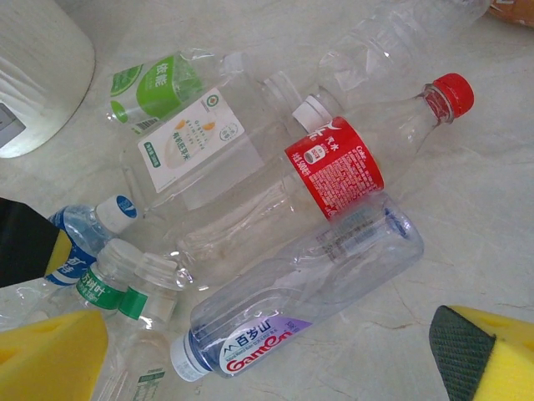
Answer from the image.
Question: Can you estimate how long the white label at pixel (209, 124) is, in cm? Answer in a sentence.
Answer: It's 8.6 centimetres long.

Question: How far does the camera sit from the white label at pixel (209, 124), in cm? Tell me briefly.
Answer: Depth: 27.3 centimetres.

